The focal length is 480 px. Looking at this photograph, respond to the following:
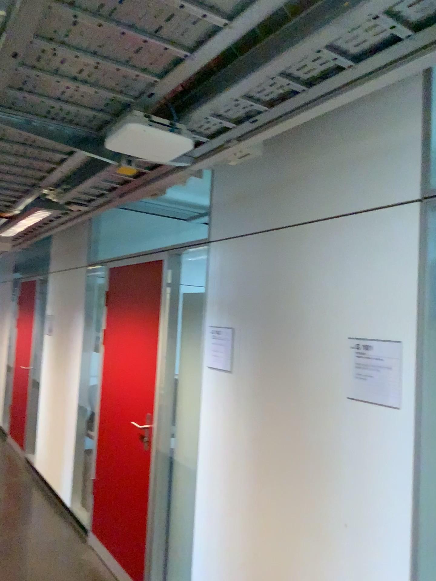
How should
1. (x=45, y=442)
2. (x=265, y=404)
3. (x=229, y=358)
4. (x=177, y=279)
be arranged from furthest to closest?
(x=45, y=442), (x=177, y=279), (x=229, y=358), (x=265, y=404)

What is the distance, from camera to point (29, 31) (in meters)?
1.00

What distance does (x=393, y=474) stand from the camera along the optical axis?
1.51 m

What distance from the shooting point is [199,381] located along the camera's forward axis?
2650 millimetres

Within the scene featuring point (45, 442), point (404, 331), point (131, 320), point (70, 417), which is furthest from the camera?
point (45, 442)

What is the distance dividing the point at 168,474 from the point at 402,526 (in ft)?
5.54

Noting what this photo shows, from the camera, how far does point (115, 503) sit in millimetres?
3271

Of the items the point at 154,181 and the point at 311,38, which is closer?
the point at 311,38

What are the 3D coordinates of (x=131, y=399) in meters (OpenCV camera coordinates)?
(-0.57, 0.76, 3.20)

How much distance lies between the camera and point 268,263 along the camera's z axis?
6.98ft

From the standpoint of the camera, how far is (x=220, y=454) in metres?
2.32

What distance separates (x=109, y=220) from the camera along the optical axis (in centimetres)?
405

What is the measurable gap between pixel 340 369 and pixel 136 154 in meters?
1.03

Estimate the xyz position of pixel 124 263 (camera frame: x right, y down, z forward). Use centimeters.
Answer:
(-65, -15, 342)

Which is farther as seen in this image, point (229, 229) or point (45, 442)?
point (45, 442)

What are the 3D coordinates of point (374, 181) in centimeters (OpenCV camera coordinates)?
(54, -35, 166)

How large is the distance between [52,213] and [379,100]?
1930mm

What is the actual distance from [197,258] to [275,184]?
0.88 metres

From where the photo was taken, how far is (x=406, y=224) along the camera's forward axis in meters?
1.53

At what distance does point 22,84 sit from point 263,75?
24.1 inches

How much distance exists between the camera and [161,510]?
2855 millimetres

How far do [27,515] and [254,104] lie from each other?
158 inches
